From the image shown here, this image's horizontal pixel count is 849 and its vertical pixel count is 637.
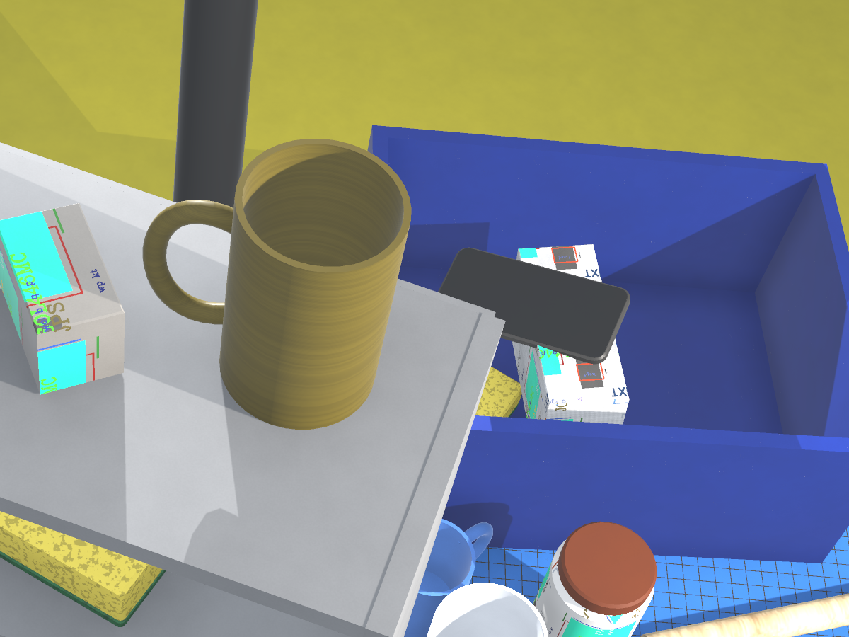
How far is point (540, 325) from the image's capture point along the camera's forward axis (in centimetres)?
129.0

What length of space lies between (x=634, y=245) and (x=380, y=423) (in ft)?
2.572

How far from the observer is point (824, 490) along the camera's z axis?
49.67 inches

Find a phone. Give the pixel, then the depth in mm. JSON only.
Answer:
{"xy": [540, 303], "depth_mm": 1302}

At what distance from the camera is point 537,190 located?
4.596 feet

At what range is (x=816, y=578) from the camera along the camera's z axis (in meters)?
1.346

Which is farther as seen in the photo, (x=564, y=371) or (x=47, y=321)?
(x=564, y=371)

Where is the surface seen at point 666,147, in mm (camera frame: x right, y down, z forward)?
(446, -316, 2974)

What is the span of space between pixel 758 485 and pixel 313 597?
66.6 centimetres

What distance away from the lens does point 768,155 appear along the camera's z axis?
118.26 inches

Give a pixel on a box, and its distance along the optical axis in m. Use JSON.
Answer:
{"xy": [61, 298], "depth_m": 0.676}

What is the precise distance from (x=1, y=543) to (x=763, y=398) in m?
0.842

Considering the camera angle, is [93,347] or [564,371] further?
[564,371]

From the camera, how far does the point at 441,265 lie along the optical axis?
1479mm

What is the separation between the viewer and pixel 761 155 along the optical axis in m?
3.001

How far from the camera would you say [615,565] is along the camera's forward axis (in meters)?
1.169

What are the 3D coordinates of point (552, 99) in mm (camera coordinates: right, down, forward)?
(240, -409, 3005)

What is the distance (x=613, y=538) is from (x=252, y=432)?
21.11 inches

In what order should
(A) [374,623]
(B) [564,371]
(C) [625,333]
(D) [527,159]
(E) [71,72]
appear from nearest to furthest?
(A) [374,623]
(B) [564,371]
(D) [527,159]
(C) [625,333]
(E) [71,72]
